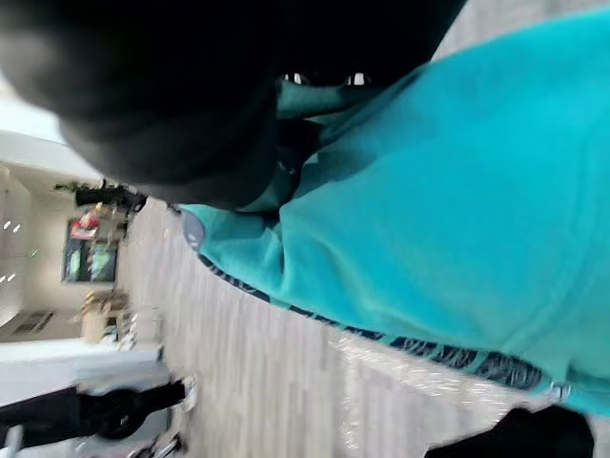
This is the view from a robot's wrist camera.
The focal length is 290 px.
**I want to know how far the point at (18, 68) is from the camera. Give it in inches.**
2.4

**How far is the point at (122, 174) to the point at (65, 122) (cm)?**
1.9

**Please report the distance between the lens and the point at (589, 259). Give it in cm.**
8.7

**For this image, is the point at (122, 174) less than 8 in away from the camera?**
Yep

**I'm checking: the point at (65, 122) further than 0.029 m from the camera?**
Yep

